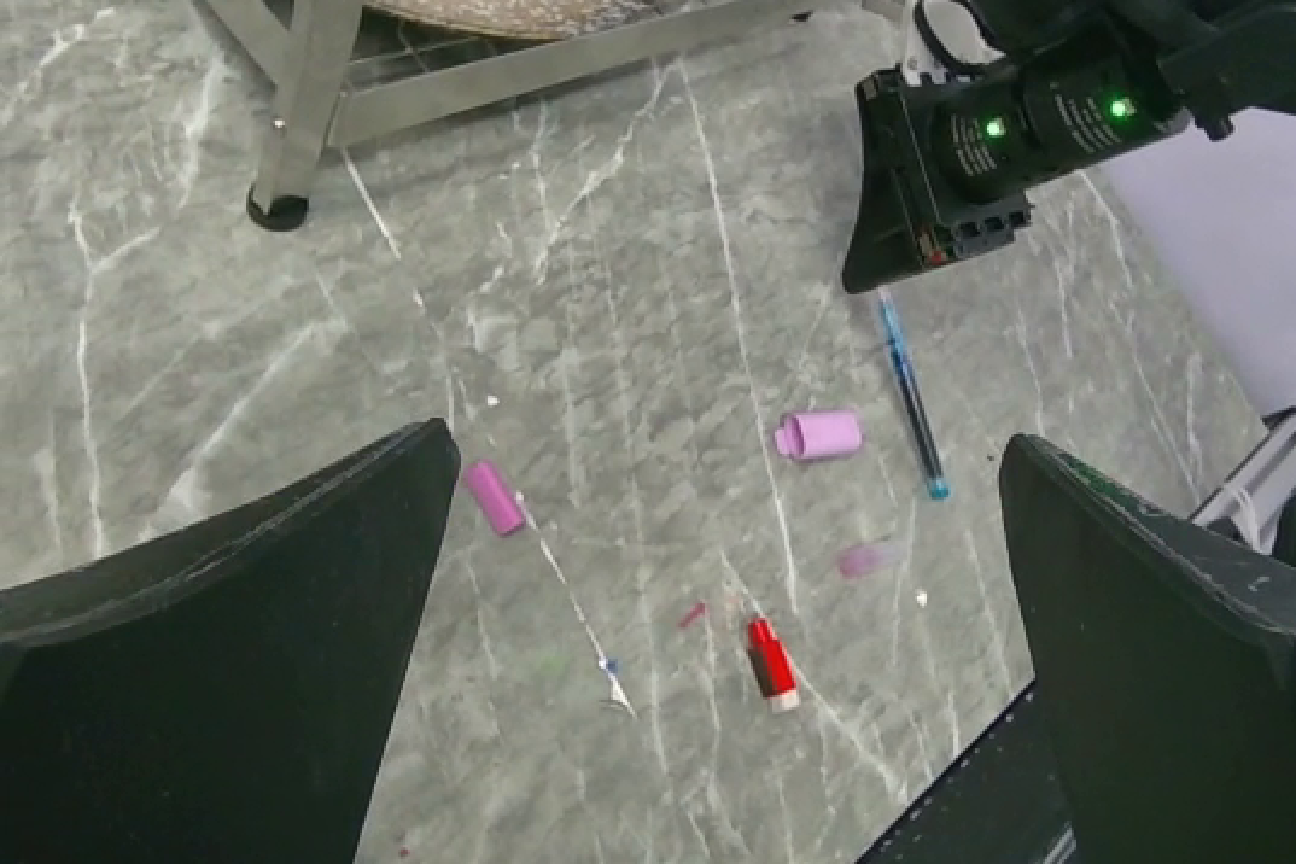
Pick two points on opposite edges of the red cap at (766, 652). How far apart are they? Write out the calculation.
True span ≈ 4.1 cm
Edge pixels: (755, 619), (786, 708)
Span in the image = √((786 − 755)² + (708 − 619)²) = 94 px
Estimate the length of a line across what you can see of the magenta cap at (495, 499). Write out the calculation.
True span ≈ 3.2 cm
Edge pixels: (474, 466), (515, 531)
Span in the image = √((515 − 474)² + (531 − 466)²) = 77 px
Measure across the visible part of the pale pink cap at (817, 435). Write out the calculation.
True span ≈ 4.5 cm
Edge pixels: (775, 440), (859, 432)
Span in the image = √((859 − 775)² + (440 − 432)²) = 84 px
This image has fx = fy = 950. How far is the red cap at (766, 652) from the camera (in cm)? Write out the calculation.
Depth = focal length × true span ÷ span in the image = 950 × 4.1 ÷ 94 = 41.4 cm
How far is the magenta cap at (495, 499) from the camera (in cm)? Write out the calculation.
Depth = focal length × true span ÷ span in the image = 950 × 3.2 ÷ 77 = 39.5 cm
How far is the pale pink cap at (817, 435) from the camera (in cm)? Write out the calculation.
Depth = focal length × true span ÷ span in the image = 950 × 4.5 ÷ 84 = 50.9 cm
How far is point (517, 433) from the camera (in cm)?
41.5
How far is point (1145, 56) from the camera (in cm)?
37.8
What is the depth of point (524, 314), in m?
0.443
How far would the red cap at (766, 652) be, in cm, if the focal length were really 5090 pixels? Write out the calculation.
Depth = focal length × true span ÷ span in the image = 5090 × 4.1 ÷ 94 = 222.0 cm
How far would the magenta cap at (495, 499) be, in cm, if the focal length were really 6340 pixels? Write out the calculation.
Depth = focal length × true span ÷ span in the image = 6340 × 3.2 ÷ 77 = 263.5 cm
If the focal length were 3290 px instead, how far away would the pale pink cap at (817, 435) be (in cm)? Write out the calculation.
Depth = focal length × true span ÷ span in the image = 3290 × 4.5 ÷ 84 = 176.2 cm
